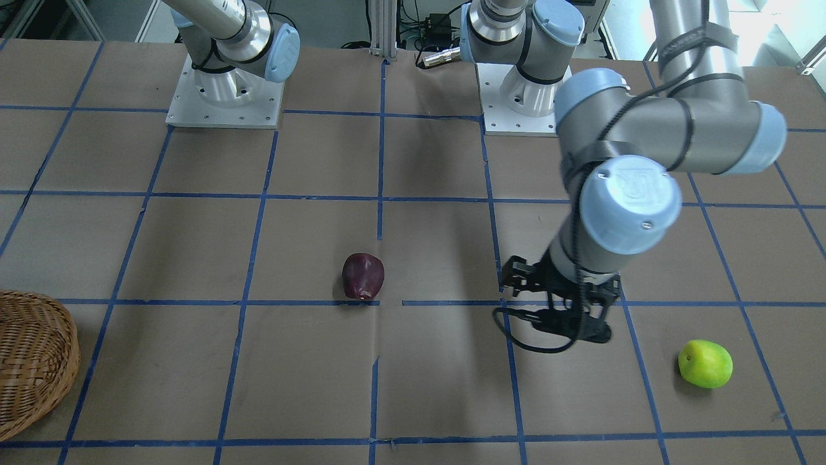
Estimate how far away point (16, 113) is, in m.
1.041
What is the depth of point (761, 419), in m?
0.782
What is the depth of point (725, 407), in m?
0.787
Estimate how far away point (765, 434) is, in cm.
76.8
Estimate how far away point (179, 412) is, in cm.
74.3
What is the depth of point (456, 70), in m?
1.170
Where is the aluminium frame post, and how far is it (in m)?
(384, 13), 1.089 m
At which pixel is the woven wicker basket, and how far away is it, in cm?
(46, 370), 74.5 cm
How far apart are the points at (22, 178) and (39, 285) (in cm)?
27.4
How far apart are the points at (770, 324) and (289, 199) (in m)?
0.989
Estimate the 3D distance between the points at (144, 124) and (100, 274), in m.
0.381
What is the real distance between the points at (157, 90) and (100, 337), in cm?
61.7
